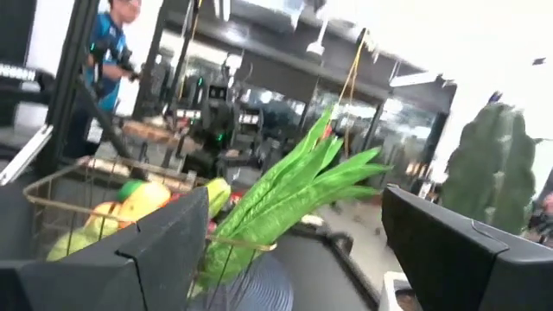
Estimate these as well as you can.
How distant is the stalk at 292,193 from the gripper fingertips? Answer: about 20.4 cm
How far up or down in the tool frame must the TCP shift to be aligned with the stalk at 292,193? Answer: 9.5 cm down
